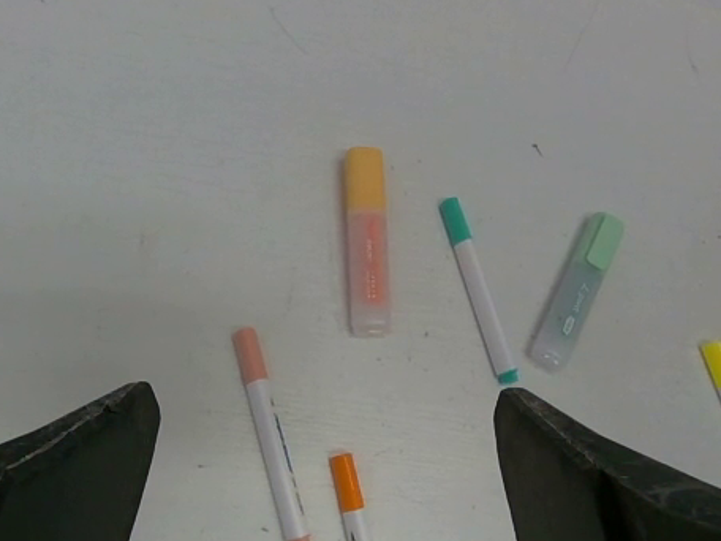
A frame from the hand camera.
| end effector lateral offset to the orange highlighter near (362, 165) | right 1.4 cm |
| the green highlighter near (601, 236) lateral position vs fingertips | right 17.2 cm |
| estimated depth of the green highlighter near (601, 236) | 40.6 cm |
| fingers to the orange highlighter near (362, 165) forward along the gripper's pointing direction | 23.7 cm |
